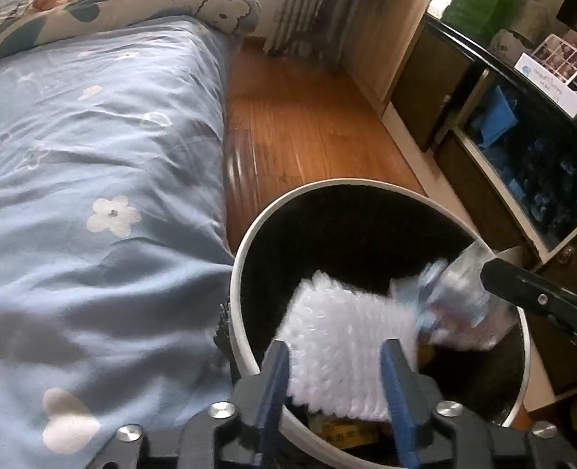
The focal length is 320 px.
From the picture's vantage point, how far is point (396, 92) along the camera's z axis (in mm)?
1377

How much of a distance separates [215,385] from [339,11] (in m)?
2.113

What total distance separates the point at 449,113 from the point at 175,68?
101.3 cm

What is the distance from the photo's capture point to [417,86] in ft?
3.958

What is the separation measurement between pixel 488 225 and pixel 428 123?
1.651 ft

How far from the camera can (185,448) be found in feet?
0.191

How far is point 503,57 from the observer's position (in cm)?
81.6

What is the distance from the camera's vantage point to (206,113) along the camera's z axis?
1.359 feet

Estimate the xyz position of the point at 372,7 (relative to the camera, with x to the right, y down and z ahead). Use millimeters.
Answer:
(428, -1364, 1513)

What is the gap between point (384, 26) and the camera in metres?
1.427

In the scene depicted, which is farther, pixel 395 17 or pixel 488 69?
pixel 395 17

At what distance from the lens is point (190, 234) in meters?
0.278

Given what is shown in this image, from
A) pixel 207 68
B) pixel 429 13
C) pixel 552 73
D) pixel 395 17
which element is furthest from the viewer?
pixel 395 17

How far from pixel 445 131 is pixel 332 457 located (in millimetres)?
1206

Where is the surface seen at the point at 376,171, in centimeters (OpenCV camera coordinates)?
(34.3, -25.3, 123.1)

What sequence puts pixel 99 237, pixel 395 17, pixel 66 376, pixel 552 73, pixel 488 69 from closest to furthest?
pixel 66 376
pixel 99 237
pixel 552 73
pixel 488 69
pixel 395 17

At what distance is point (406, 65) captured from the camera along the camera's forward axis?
4.198 feet

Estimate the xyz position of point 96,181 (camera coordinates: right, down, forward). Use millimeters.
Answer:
(-156, -46, 225)

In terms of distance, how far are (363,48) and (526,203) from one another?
4.607 feet

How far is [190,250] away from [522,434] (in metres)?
0.257

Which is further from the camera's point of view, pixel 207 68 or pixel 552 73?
pixel 552 73

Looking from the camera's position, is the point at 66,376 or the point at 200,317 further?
the point at 200,317

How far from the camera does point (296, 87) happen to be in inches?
63.45
